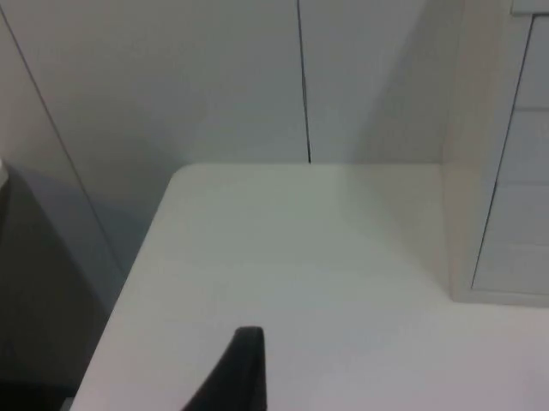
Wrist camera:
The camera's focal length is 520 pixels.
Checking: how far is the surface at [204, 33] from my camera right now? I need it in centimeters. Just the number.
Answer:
68.3
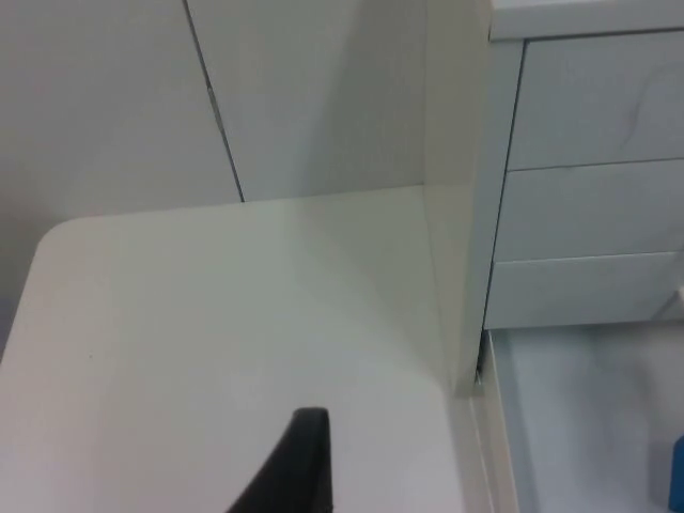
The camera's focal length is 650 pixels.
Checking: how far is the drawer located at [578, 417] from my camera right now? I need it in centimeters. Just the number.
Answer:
49.6
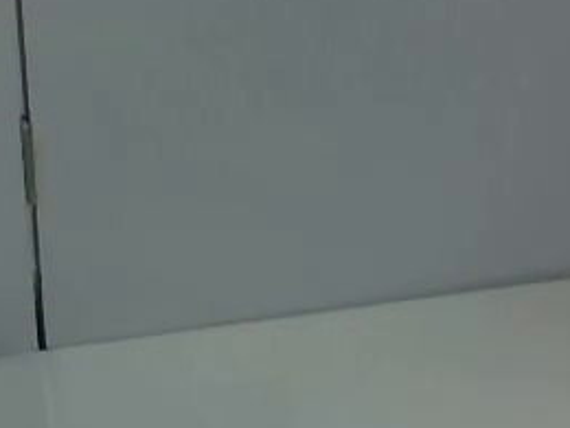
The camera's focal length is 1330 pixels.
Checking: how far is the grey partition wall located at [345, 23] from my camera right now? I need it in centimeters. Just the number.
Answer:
56.7
